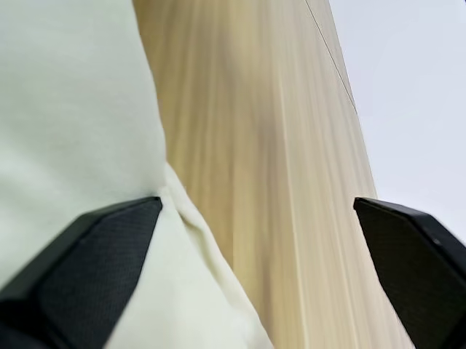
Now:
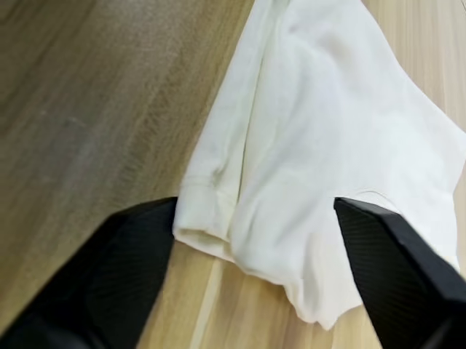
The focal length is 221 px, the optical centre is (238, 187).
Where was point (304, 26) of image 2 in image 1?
out of view
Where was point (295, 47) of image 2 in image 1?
out of view
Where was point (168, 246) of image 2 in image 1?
on the gripper
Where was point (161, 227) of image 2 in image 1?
on the gripper
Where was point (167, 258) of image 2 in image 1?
on the gripper
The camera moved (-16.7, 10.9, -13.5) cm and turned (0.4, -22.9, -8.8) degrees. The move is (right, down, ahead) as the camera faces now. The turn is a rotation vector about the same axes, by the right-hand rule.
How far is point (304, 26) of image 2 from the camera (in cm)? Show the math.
Match in image 1: out of view, so can't triangulate
Estimated depth ~ 14.6 cm
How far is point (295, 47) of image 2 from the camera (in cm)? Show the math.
Match in image 1: out of view, so can't triangulate
Estimated depth ~ 13.6 cm
